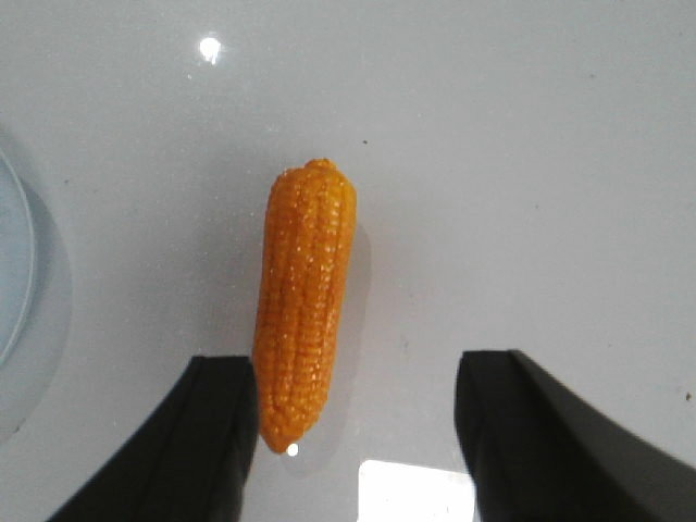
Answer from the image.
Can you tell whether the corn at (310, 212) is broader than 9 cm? no
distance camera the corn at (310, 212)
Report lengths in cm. Looks like 24.5 cm.
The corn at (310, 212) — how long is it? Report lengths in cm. Looks like 13.3 cm.
